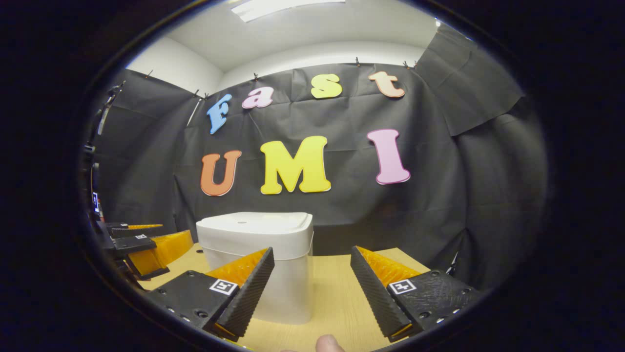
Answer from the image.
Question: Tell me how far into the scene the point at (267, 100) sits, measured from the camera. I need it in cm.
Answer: 85.8cm or so.

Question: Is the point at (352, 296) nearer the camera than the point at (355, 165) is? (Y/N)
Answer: Y

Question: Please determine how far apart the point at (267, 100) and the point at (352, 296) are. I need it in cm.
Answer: I'd say 119.4cm.

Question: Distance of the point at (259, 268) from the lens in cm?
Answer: About 9.7cm.

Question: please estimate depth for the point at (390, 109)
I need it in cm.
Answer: The depth is 66.8cm.

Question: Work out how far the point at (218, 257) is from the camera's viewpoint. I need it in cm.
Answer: Estimated at 19.0cm.

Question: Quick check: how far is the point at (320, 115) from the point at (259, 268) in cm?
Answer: I'd say 82.9cm.

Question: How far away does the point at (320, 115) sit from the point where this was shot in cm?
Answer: The camera is 76.7cm from the point at (320, 115).

